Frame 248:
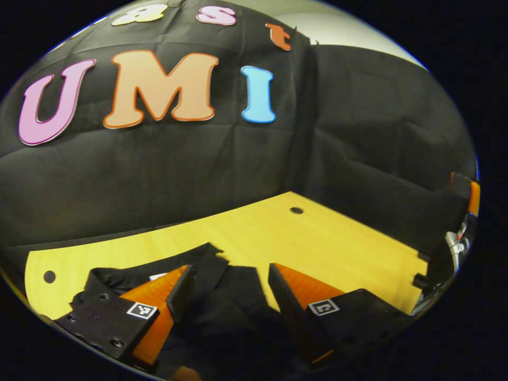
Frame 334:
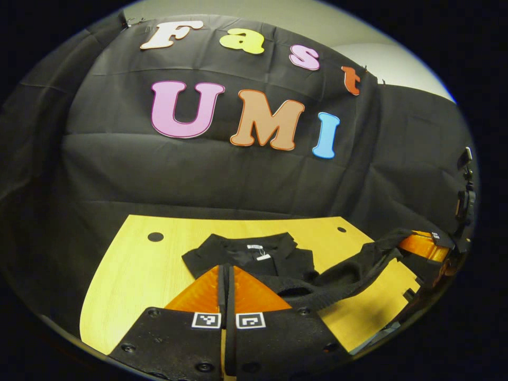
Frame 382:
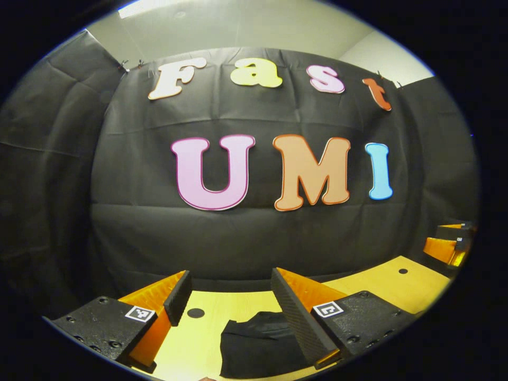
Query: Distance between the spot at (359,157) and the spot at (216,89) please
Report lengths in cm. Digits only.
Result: 67
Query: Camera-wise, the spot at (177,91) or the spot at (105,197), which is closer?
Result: spot at (105,197)
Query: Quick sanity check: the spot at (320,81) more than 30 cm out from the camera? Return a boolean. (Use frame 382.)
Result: true
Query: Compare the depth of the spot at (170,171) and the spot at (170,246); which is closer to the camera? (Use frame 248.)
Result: spot at (170,246)
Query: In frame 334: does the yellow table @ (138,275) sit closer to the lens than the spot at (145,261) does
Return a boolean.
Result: true
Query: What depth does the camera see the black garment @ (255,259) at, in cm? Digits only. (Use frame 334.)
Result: 41
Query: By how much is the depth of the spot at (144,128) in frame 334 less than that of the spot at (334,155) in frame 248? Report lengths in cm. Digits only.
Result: 25
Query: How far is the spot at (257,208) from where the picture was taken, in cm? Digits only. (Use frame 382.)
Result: 54
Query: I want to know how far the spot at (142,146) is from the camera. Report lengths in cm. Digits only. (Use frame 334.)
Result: 52
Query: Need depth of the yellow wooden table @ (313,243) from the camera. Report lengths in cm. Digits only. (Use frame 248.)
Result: 43
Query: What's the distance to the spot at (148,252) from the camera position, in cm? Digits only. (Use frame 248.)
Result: 34
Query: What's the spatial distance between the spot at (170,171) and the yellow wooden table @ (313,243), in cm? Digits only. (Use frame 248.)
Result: 48
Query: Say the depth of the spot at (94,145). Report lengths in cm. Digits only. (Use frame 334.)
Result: 42
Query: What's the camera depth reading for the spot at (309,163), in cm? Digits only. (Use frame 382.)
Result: 56
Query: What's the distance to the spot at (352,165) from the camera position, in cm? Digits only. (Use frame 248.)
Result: 76
